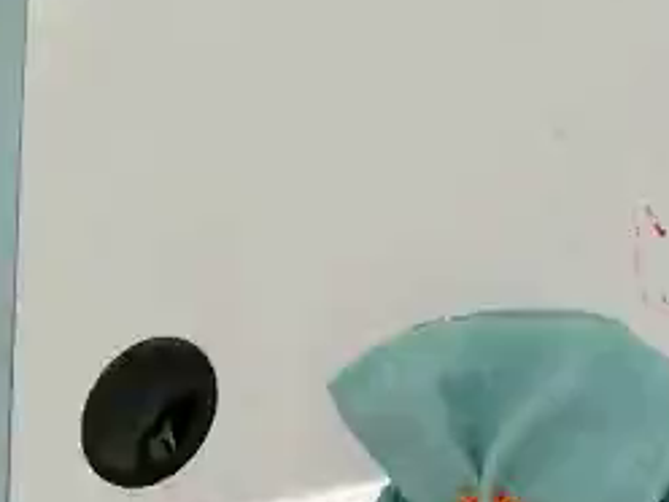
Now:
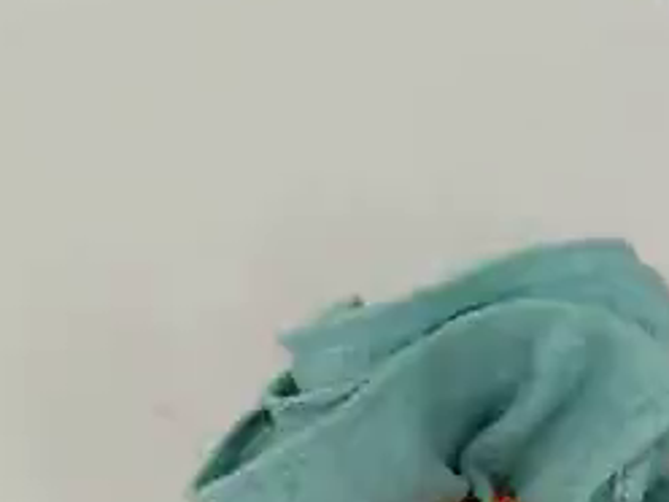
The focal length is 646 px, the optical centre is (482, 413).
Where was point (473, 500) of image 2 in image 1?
moved
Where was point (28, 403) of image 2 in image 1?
[457, 113]
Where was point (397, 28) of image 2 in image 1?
out of view
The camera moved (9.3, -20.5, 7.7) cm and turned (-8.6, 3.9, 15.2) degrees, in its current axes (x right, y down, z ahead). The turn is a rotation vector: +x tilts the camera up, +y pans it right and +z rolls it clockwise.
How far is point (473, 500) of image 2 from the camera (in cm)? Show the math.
Same point in image 1: it moved, so can't triangulate
Estimated depth ≈ 16.8 cm
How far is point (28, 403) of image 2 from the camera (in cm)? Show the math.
Same point in image 1: (457, 113)
Lens distortion: small
Without the rotation = (457, 113) rotated by (8.6, -3.9, -15.2) degrees = (310, 8)
Disparity in y = 8 − 403 = -395 px
Pixels from centre = 8 − 413 = -405 px
Depth = (focal length × move down − pixels from centre × move ahead) ÷ disparity = (646 × (-20.5) − (-405) × 7.7) ÷ (-395) = (-13243 − (-3118.5)) ÷ (-395) = -10124.5 ÷ (-395) = 25.6 cm
